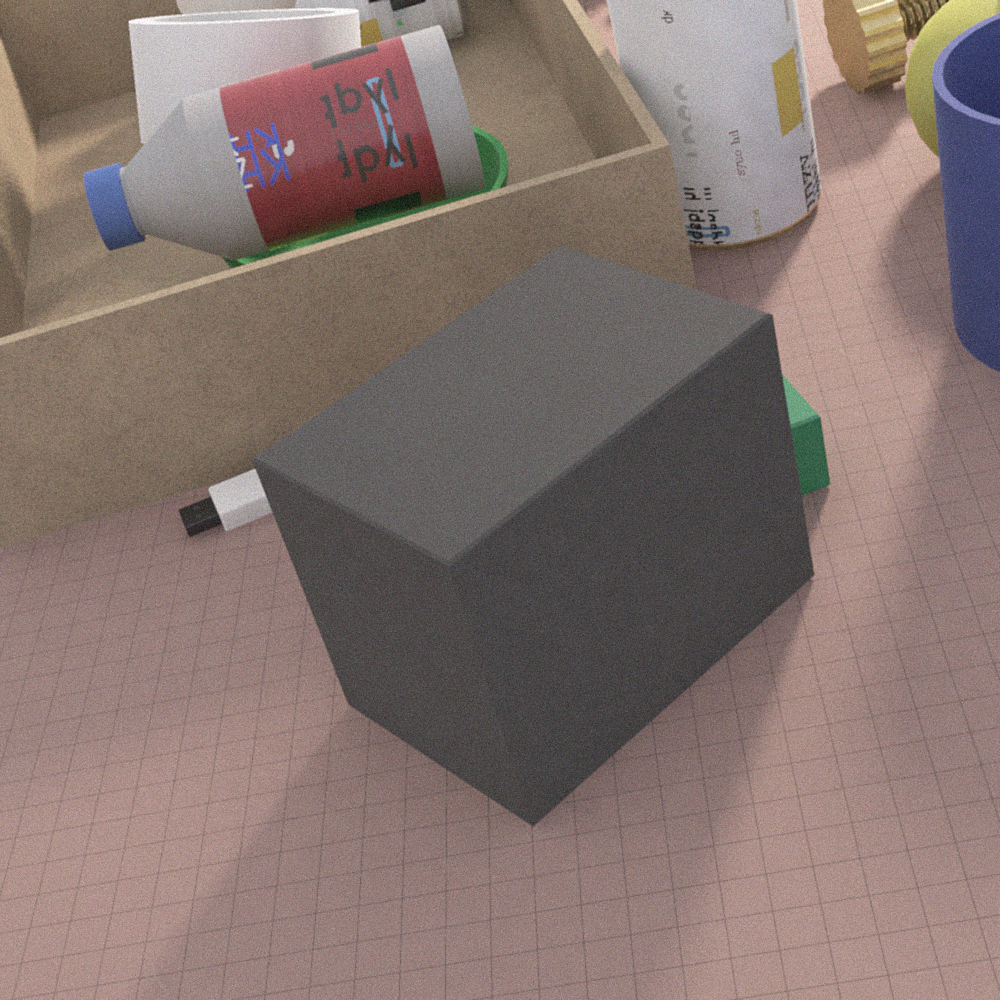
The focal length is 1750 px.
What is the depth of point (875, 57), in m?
0.703
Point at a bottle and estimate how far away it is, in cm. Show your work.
Location: (298, 153)
Opposite edges: (92, 212), (465, 105)
Size in pixels = sqrt((465 - 92)**2 + (212 - 105)**2) = 388 px
Physical size ~ 14.1 cm
Distance = focal length * physical size / size in pixels = 1750 * 14.1 / 388 = 63.6 cm
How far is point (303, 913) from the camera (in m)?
0.447
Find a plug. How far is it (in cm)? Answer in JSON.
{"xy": [227, 505], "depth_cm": 58.4}
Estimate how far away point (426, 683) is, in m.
0.450
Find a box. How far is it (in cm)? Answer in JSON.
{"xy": [547, 521], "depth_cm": 41.6}
